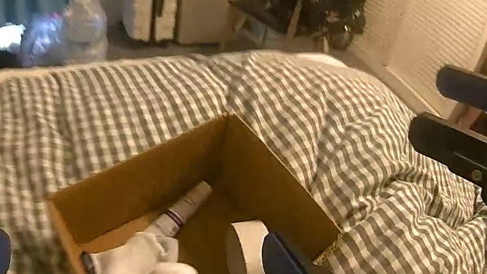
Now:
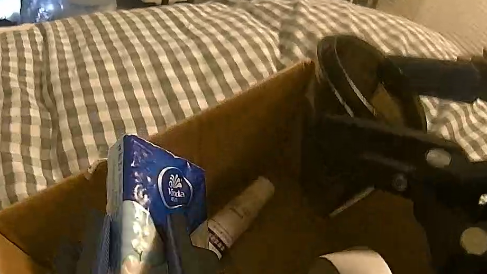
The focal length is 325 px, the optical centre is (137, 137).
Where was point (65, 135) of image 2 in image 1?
[79, 156]
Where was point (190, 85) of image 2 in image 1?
[160, 125]
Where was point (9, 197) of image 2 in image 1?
[44, 193]
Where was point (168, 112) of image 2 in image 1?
[145, 143]
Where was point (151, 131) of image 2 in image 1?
[134, 155]
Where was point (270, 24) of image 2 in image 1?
[223, 78]
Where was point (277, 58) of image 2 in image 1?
[223, 105]
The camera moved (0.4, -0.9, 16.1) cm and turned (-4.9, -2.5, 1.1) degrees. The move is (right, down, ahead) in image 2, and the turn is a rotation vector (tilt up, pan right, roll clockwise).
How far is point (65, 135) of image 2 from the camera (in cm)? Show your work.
Same point in image 1: (79, 156)
Lens distortion: small
Without the rotation = (79, 156) rotated by (4.9, 2.5, -1.1) degrees = (94, 129)
Parallax in x = 94 − 65 = 29 px
Pixels from centre = 94 − 137 = -43 px
Depth = (focal length × move right − pixels from centre × move ahead) ÷ parallax = (325 × 0.4 − (-43) × 16.1) ÷ 29 = (130 − (-692.3)) ÷ 29 = 822.3 ÷ 29 = 28.4 cm
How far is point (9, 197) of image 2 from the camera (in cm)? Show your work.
Same point in image 1: (44, 193)
Lens distortion: too large to triangulate
Depth ≈ 24.2 cm
